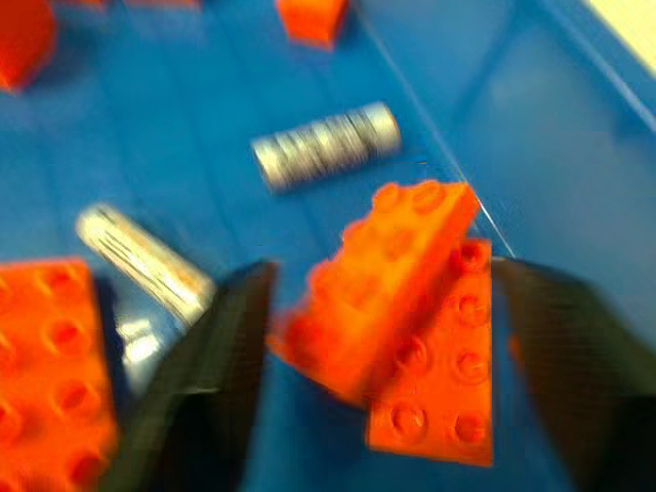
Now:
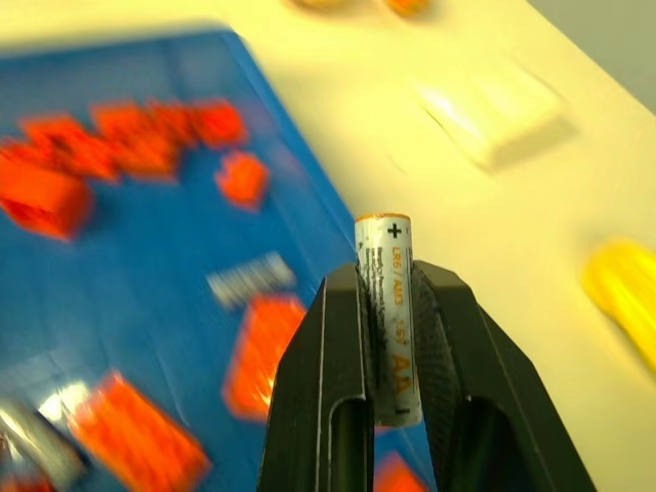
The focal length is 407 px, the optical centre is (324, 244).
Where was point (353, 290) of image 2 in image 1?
on the gripper
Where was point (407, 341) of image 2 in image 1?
moved
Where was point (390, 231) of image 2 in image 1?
moved
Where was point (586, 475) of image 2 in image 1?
on the gripper
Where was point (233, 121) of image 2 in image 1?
out of view
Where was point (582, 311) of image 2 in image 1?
out of view
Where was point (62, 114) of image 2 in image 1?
out of view
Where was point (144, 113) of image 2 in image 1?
out of view
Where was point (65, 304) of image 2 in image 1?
[9, 191]
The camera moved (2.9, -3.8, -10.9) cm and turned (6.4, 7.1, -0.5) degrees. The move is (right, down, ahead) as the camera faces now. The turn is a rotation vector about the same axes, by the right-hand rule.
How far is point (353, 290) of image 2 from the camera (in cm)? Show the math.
In image 1: it moves with the camera, so can't triangulate
Depth by eye: about 7.8 cm
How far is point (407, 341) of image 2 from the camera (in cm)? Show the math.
In image 1: it moved, so can't triangulate
Depth by eye: about 8.6 cm
